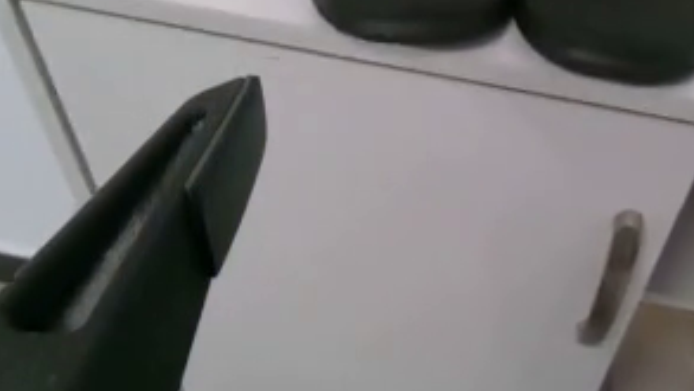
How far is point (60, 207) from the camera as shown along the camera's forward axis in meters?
0.783

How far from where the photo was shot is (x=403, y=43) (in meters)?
0.264

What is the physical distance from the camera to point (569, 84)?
10.24 inches

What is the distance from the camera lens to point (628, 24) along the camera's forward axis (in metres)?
0.248

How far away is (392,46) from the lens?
270 millimetres

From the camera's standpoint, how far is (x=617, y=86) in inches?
10.04

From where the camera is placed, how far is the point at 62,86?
0.328 metres

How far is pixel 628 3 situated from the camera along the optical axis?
0.254 metres
